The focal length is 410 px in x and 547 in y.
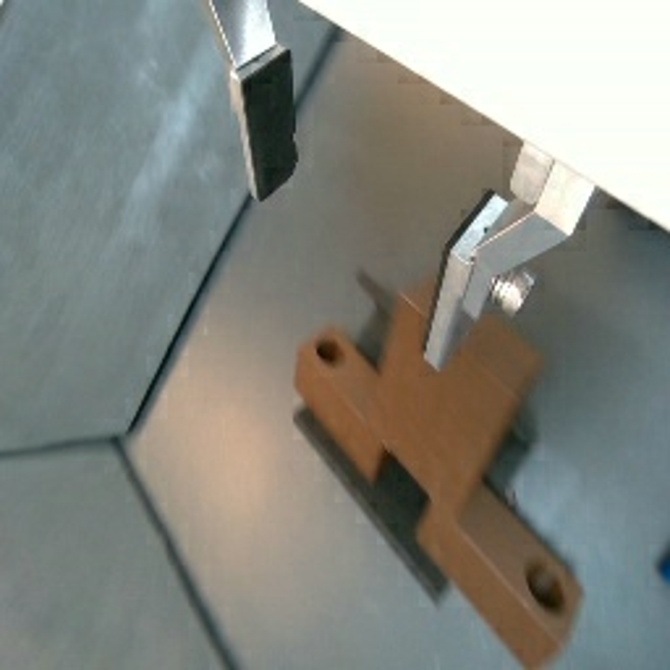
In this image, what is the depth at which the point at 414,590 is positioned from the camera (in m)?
0.26

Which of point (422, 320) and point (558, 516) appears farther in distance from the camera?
point (558, 516)

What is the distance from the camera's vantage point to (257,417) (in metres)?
0.33

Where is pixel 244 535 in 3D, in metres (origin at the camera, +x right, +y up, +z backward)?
(-0.064, -0.116, -0.315)

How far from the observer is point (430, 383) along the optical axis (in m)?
0.19

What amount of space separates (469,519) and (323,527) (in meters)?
0.11

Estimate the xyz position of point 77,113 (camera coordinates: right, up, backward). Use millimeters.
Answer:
(-200, 132, -323)

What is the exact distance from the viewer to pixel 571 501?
0.23m

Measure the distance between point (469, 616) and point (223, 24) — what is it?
0.843 ft

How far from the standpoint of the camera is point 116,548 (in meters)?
0.33

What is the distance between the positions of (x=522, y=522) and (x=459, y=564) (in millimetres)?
52

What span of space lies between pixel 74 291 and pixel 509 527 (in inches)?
13.94

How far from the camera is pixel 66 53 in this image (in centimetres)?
31.4

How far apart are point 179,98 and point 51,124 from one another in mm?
101

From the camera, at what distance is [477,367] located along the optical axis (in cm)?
17.1

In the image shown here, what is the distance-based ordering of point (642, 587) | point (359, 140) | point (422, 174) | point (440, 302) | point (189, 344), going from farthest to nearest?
point (189, 344)
point (359, 140)
point (422, 174)
point (642, 587)
point (440, 302)

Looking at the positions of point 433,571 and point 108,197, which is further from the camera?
point 108,197

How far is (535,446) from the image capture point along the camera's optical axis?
0.780 feet

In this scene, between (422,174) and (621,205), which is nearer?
(621,205)

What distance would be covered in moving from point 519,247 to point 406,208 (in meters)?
0.21

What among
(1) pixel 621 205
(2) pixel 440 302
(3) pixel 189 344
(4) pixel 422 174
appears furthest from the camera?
(3) pixel 189 344

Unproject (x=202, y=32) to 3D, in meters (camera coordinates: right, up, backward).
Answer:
(-0.100, 0.181, -0.324)

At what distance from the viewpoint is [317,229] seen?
1.069 ft
